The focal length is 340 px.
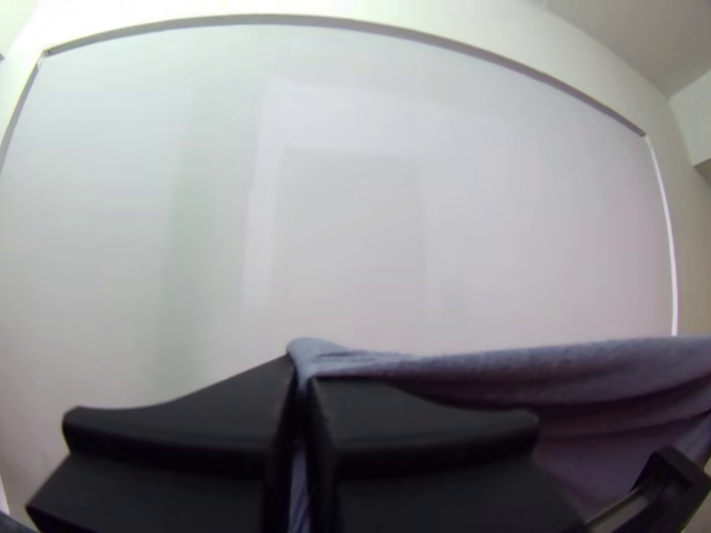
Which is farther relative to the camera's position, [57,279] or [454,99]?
[454,99]

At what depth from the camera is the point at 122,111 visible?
0.51m

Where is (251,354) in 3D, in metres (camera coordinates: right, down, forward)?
(-0.162, 0.141, 0.509)

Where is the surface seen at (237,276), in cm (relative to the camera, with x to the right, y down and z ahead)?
(-18.8, 1.6, 52.2)

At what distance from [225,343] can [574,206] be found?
0.81 m

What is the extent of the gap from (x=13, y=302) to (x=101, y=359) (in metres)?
0.25

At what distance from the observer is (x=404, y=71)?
650mm

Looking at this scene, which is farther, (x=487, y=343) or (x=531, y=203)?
(x=531, y=203)

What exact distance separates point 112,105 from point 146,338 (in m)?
0.49

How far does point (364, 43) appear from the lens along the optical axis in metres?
0.64

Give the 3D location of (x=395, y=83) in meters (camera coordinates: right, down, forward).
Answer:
(0.096, -0.380, 0.639)

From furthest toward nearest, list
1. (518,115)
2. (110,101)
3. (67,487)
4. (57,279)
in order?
(518,115) → (110,101) → (57,279) → (67,487)

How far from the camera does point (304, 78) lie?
60.0 centimetres

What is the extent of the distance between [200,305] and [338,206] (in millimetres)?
281

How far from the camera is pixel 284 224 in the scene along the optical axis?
0.55 metres

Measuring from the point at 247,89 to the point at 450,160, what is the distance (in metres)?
0.42

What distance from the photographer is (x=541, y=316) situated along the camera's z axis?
0.63m

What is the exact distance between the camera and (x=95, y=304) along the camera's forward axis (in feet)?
1.50

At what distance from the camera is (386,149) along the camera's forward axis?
60.8 cm

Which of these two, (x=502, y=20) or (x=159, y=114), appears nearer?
(x=159, y=114)

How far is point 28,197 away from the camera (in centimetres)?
44.1

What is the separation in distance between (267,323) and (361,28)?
0.68 meters

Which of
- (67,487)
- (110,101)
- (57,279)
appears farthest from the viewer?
(110,101)
